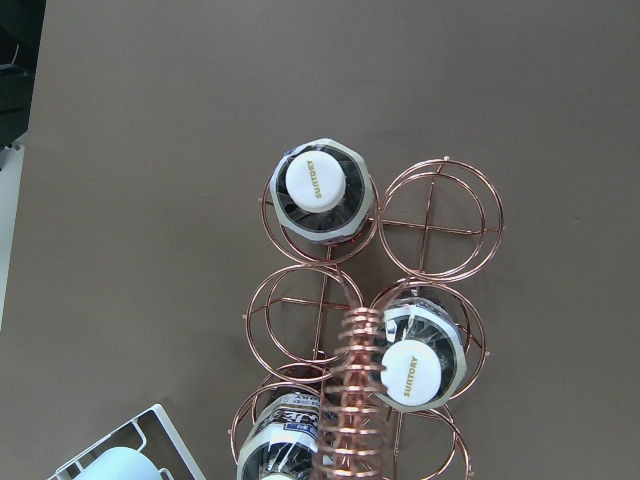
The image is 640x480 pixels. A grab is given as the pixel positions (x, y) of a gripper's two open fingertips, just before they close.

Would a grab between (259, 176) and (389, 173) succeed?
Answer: Yes

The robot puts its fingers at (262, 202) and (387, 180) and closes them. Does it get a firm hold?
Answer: Yes

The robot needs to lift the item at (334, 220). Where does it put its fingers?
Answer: [[278, 242], [369, 142]]

